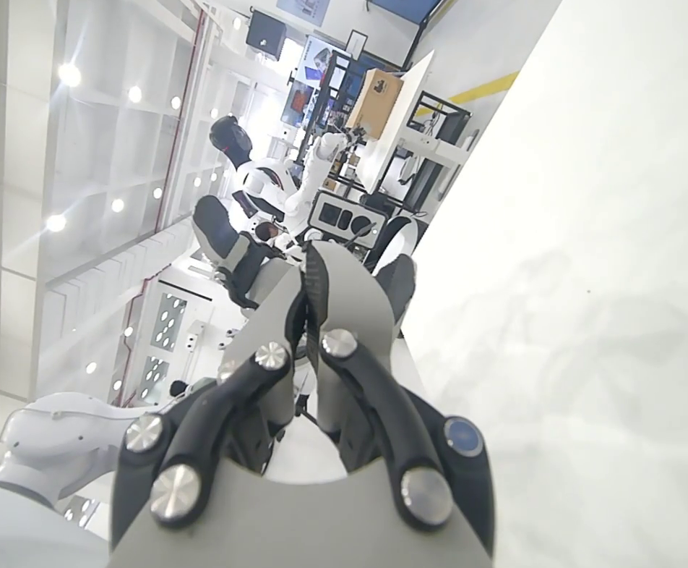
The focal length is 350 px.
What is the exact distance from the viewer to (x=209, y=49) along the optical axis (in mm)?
4383

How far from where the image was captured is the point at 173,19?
3888 millimetres

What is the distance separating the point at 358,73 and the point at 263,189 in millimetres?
1961

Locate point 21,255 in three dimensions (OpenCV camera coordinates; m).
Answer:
(-3.188, -0.284, 2.890)

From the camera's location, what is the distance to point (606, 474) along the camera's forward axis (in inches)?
8.37

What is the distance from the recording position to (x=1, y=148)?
98.63 inches

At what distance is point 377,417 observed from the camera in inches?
2.86

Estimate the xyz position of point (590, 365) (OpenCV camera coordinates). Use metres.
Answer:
(0.169, 0.054, 0.245)

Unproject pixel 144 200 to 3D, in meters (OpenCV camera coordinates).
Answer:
(-3.040, -1.306, 4.668)

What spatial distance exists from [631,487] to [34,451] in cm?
60.6

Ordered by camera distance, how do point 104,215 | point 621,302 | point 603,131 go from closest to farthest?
point 621,302, point 603,131, point 104,215

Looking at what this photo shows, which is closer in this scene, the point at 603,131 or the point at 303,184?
the point at 603,131

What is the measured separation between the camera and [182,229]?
522.2 centimetres

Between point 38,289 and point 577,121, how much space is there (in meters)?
4.355

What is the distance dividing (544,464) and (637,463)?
0.194 ft

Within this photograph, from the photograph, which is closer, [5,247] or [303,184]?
[303,184]

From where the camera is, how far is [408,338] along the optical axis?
51.0 cm

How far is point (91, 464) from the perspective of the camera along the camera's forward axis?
45.1cm

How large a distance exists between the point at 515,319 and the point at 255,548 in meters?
0.324

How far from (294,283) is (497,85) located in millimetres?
2379

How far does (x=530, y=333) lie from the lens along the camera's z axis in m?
0.303

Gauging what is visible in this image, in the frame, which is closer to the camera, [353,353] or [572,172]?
[353,353]

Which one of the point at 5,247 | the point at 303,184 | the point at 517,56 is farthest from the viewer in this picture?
the point at 5,247
